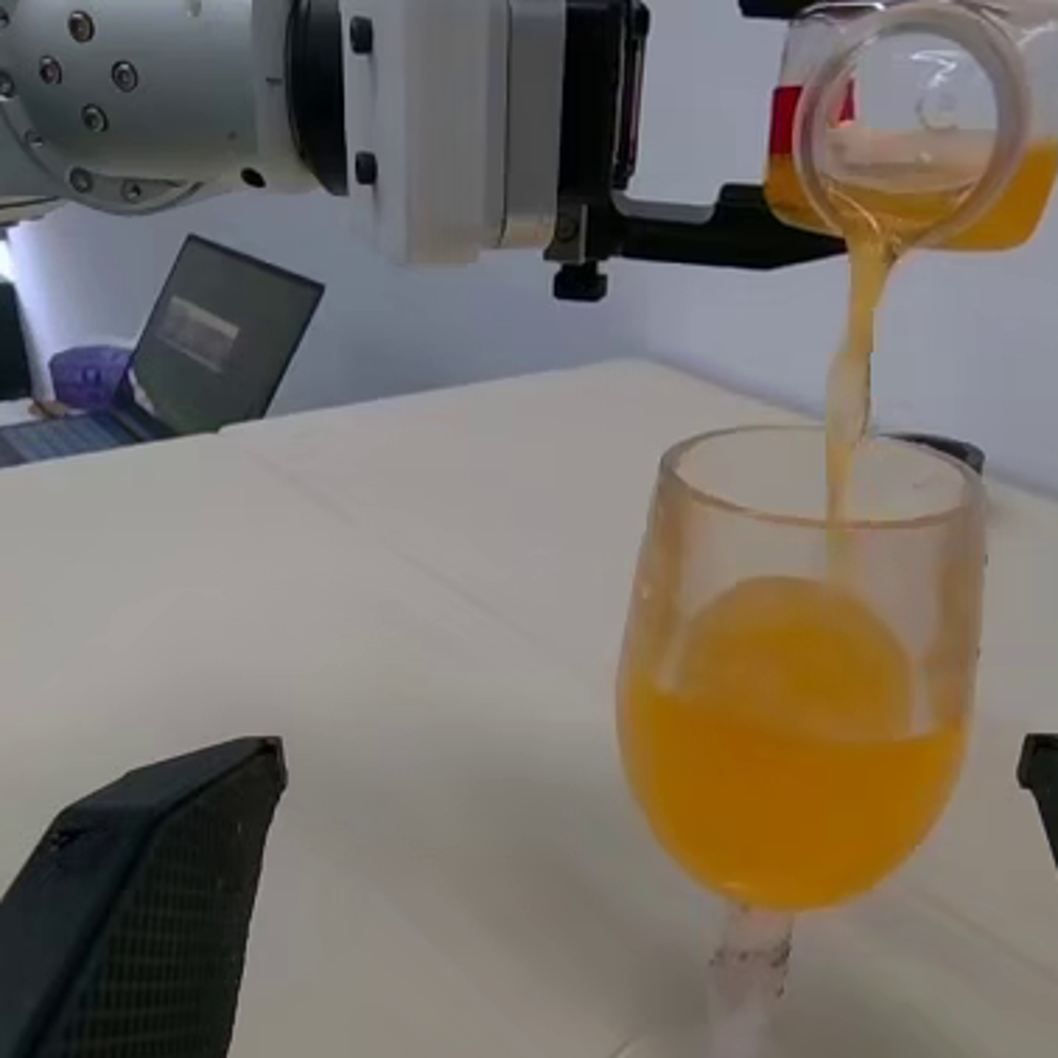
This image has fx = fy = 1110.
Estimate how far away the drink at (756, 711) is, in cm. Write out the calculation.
True span ~ 5.9 cm
Opposite edges: (688, 623), (884, 876)
Span in the image = sqrt((884 - 688)**2 + (876 - 623)**2) = 320 px
Depth = focal length * true span / span in the image = 1110 * 5.9 / 320 = 20.5 cm
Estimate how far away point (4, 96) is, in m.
0.218
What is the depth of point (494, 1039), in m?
0.291
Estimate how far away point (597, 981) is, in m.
0.312
